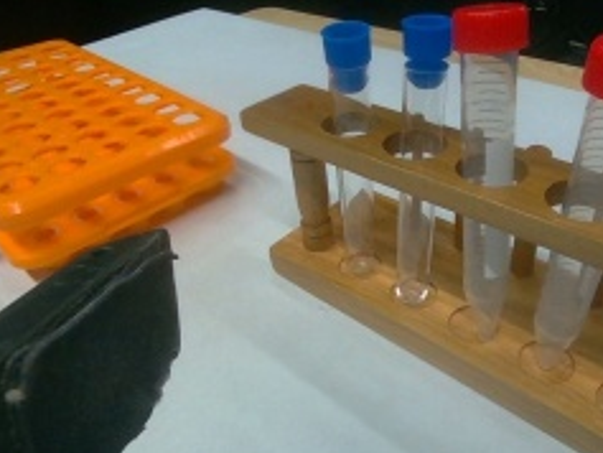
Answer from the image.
### Quick check: how far is the wooden rack at pixel (517,383) from the spot at (85,184)? [mm] Answer in a sentence.
Measured in 3D, the distance from the wooden rack at pixel (517,383) to the spot at (85,184) is 212 millimeters.

### Distance of the spot at (85,8) from the lens? [mm] Answer in a sentence.
By my estimate, the spot at (85,8) is 1219 millimeters from the camera.

### Distance, the spot at (471,296) to the spot at (421,411)? [mm] Answer in a sentence.
The 3D distance between the spot at (471,296) and the spot at (421,411) comes to 46 millimeters.

### I need the actual distance from the spot at (220,360) to the spot at (148,72), not the on-screen one. [mm] Answer in a sentence.
The distance separating the spot at (220,360) and the spot at (148,72) is roughly 372 millimeters.

